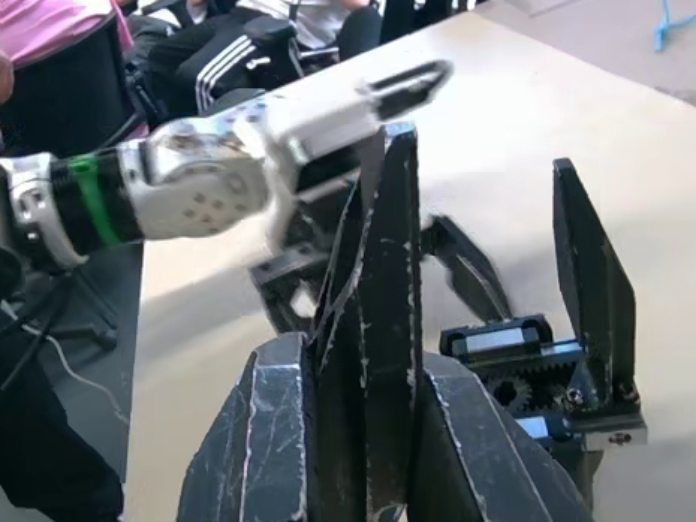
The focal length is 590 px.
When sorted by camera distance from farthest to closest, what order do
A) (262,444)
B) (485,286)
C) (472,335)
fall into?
1. (485,286)
2. (472,335)
3. (262,444)

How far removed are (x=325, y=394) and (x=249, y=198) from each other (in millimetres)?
260

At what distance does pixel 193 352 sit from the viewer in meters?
0.36

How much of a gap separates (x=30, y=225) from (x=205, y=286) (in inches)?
4.94

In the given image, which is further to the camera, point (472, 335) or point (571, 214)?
point (472, 335)

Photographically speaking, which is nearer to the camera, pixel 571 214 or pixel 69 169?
pixel 571 214

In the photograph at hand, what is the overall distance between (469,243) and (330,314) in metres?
0.20

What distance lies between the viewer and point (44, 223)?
1.034 feet

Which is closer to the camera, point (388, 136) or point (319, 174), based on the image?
point (388, 136)

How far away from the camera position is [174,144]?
1.062 feet

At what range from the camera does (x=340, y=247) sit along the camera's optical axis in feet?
0.28

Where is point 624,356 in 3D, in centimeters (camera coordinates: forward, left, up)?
(17.1, -7.9, -2.8)

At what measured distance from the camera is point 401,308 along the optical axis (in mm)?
74

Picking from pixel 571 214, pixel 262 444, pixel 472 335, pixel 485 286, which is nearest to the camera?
pixel 262 444

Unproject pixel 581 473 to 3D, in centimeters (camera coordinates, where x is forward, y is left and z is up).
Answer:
(17.7, -7.0, -6.4)

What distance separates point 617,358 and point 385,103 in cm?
16.9

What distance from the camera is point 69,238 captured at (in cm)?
32.3

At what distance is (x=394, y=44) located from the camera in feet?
2.22

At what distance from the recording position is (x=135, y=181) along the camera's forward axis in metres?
0.32

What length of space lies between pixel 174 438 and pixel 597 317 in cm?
23.2

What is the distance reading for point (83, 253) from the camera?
1.090 feet

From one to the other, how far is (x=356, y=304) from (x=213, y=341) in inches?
12.06

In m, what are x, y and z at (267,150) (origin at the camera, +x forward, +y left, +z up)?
(0.305, 0.042, 0.057)
